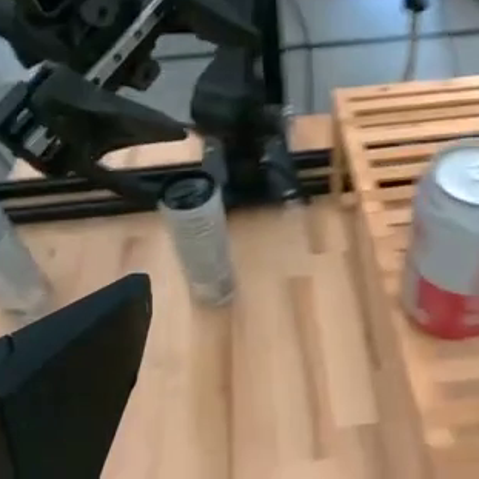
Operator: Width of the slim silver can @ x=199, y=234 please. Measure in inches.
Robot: 2.0 in.
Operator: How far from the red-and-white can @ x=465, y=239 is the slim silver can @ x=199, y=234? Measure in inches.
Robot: 10.8 in.
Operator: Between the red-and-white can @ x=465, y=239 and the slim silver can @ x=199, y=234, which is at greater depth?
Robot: The slim silver can.
